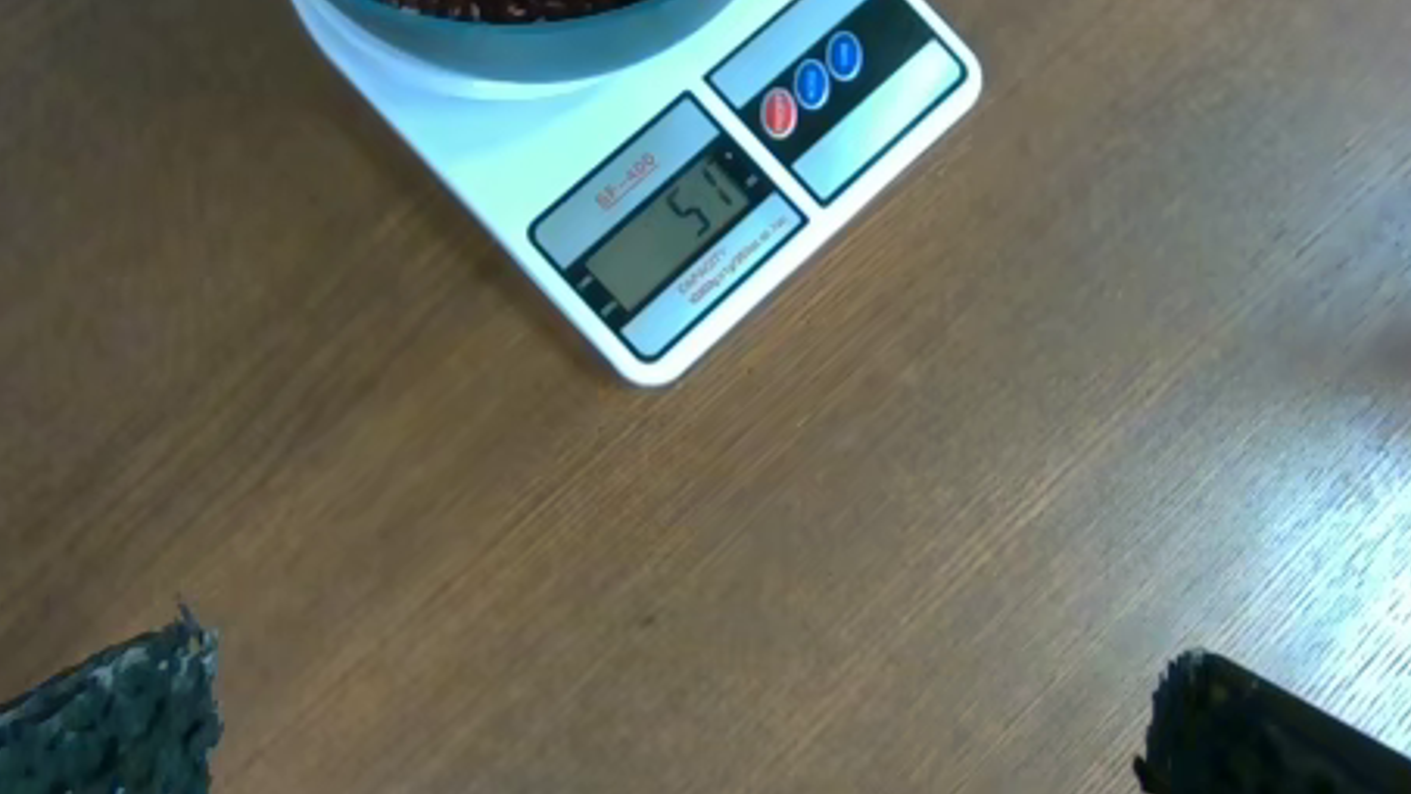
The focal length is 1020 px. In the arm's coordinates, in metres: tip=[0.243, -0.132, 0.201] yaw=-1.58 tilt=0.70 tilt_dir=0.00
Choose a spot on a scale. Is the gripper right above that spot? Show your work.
Scale: at (745, 166)
Where the gripper would land: (700, 626)
Offset right in the image ≈ 0.013 m
Offset up in the image ≈ 0.138 m
Image right, in the arm's axes = (cos(yaw), sin(yaw)) = (cos(-1.58), sin(-1.58)) = (-0.009, -1.000)
Image up, in the arm's axes = (-sin(yaw), cos(yaw)) = (1.000, -0.009)
Move = offset right × image right + offset up × image up = 0.013 × (-0.009, -1.000) + 0.138 × (1.000, -0.009) = (0.138, -0.014) m
New position = tip + move = (0.243, -0.132) + (0.138, -0.014) = (0.381, -0.146) m
Length of the move = √(0.138² + (-0.014)²) = 0.139 m
Lined up (within 0.02 m)? 0.139 ≥ 0.02, so no
